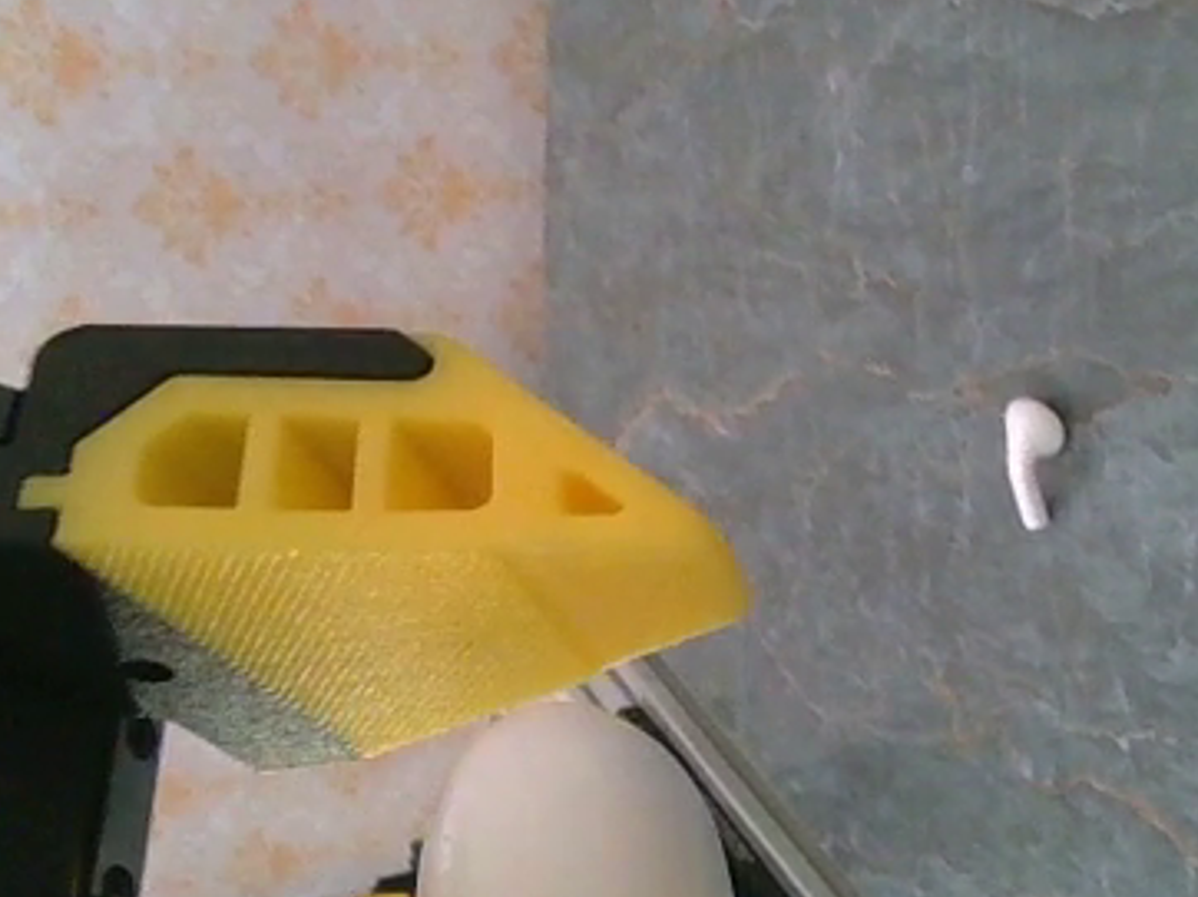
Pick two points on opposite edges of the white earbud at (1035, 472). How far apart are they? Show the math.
Real size ≈ 3.3 cm
Edge pixels: (1035, 402), (1035, 531)
Size in the image = 531 - 402 = 129 px
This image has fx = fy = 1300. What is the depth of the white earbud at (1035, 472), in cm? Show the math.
Depth = focal length * real size / size in the image = 1300 * 3.3 / 129 = 33.3 cm
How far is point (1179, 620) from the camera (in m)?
0.29
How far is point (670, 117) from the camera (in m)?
0.49
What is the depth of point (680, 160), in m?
0.49
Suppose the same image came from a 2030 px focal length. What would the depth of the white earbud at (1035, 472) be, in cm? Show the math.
Depth = focal length * real size / size in the image = 2030 * 3.3 / 129 = 51.9 cm
